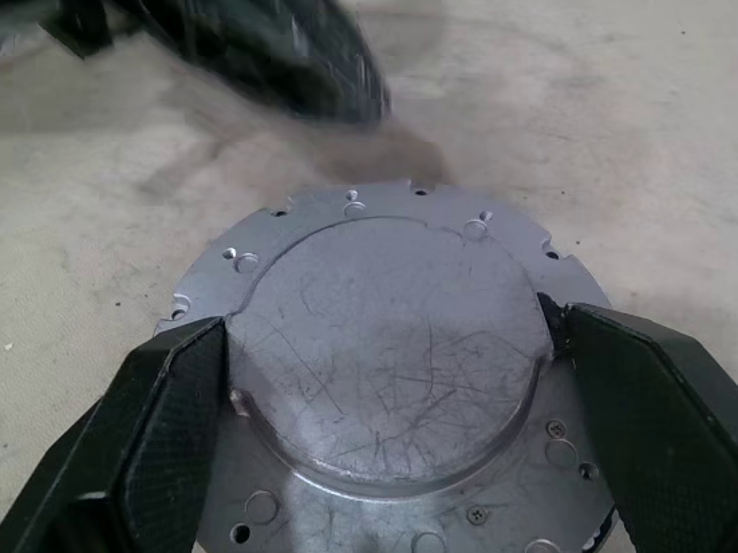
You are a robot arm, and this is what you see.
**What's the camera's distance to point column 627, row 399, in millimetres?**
79 millimetres

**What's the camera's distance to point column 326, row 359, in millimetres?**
95 millimetres

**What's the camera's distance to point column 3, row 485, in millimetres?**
113 millimetres

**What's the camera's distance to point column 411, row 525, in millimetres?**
81 millimetres

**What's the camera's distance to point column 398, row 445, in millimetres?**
85 millimetres

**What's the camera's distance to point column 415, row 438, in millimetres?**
86 millimetres

